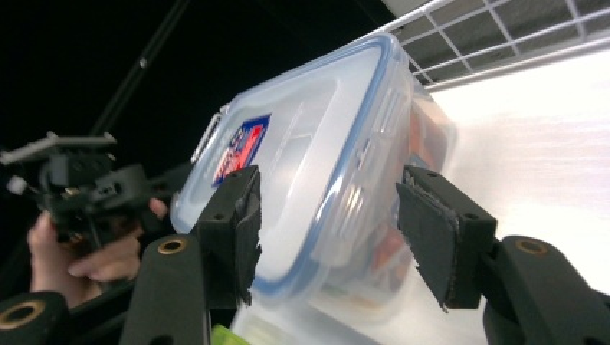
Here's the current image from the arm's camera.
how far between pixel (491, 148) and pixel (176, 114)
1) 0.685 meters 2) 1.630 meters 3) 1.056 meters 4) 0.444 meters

3) 1.056 meters

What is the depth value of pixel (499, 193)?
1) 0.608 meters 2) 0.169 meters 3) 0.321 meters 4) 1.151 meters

3) 0.321 meters

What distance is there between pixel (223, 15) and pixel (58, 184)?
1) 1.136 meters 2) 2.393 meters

1) 1.136 meters

